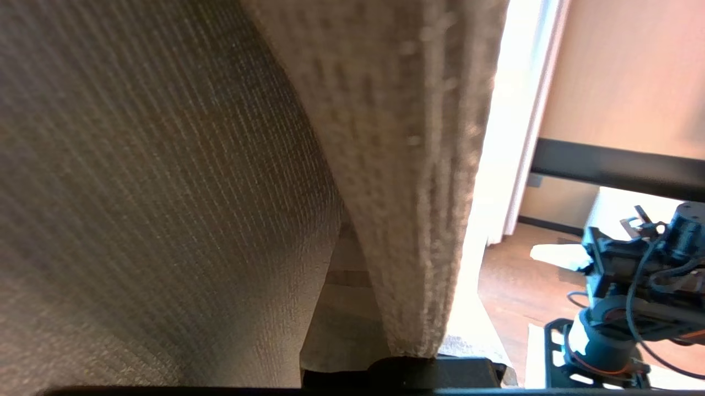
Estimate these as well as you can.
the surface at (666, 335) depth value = 0.447 metres
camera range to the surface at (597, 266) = 0.456 metres
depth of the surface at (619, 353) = 0.486 metres
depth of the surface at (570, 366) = 0.522 metres
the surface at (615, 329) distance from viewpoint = 0.474 metres
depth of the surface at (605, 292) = 0.444 metres
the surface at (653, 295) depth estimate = 0.444 metres
